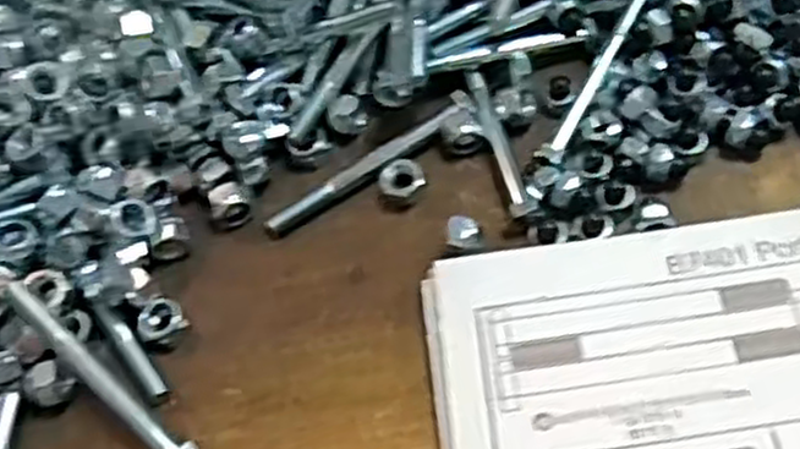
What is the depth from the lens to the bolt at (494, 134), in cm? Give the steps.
Edge pixels: (471, 69), (524, 215)
Actual span across the line of sight ~ 7.0 cm
Apparent span = sqrt((524 - 471)**2 + (215 - 69)**2) = 155 px
Focal length ~ 940 px
Distance from the camera = focal length * actual span / apparent span = 940 * 7.0 / 155 = 42.5 cm
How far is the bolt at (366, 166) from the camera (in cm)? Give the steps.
Edge pixels: (266, 233), (468, 103)
Actual span across the line of sight ~ 10.8 cm
Apparent span = sqrt((468 - 266)**2 + (233 - 103)**2) = 240 px
Distance from the camera = focal length * actual span / apparent span = 940 * 10.8 / 240 = 42.3 cm
